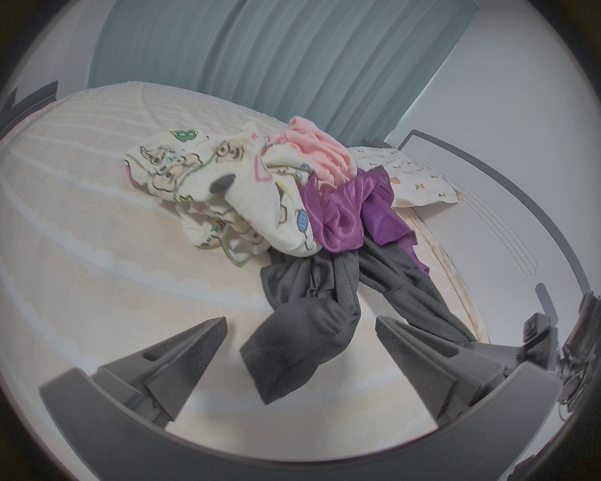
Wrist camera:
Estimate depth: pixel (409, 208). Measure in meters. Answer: approximately 0.740 meters
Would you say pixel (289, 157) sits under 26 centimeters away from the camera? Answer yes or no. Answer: yes
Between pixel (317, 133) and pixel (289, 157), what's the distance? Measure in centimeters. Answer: approximately 10.2 centimeters
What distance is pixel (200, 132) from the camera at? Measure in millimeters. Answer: approximately 208 millimeters
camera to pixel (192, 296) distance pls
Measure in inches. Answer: approximately 4.3 inches
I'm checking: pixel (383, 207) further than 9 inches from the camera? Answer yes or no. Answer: no
